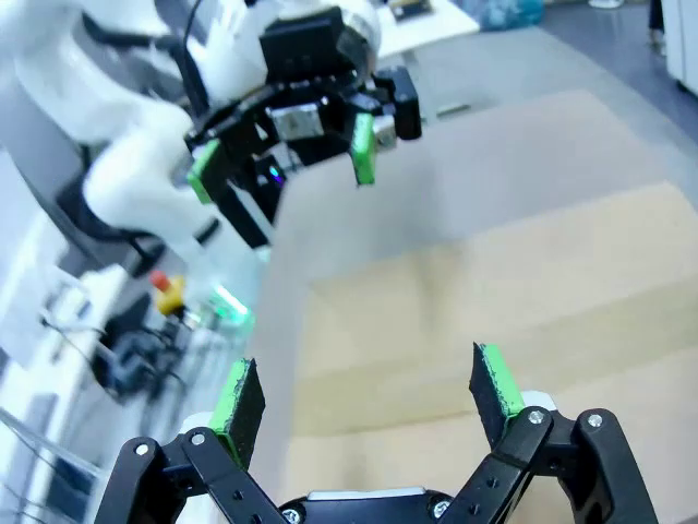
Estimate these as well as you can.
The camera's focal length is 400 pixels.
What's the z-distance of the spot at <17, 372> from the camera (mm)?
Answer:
I'd estimate 743 mm.
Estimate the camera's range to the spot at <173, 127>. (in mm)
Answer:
The spot at <173, 127> sits about 579 mm away.
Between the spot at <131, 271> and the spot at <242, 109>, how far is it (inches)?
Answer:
roughly 111.2 in
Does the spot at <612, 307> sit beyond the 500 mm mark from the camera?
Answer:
nope
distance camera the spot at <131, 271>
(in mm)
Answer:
I'd estimate 2609 mm.
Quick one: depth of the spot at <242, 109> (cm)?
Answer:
I'd say 23.4 cm.
